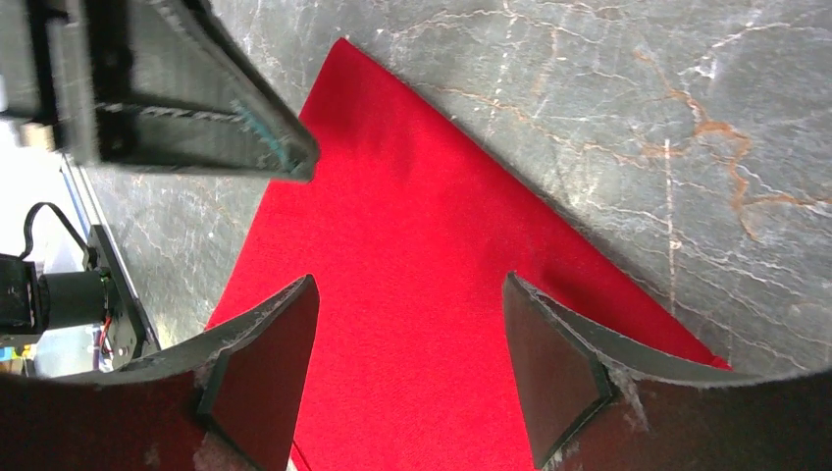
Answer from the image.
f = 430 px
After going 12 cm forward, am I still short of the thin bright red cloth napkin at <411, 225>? No
